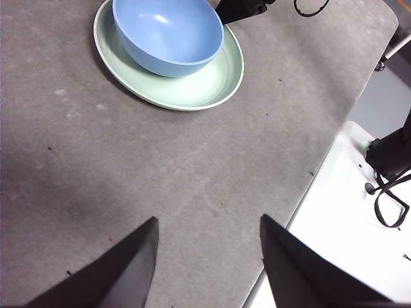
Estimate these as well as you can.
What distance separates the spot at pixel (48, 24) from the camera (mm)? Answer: Somewhere near 356 millimetres.
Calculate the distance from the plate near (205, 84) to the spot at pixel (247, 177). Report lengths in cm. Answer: My estimate is 14.4 centimetres.
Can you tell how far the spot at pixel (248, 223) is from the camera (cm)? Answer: I'd estimate 34.7 centimetres.
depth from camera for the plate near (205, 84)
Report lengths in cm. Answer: Its depth is about 40.8 centimetres.
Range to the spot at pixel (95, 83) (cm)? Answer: 34.6 centimetres from the camera.
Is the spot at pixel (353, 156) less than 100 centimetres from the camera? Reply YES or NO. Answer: YES
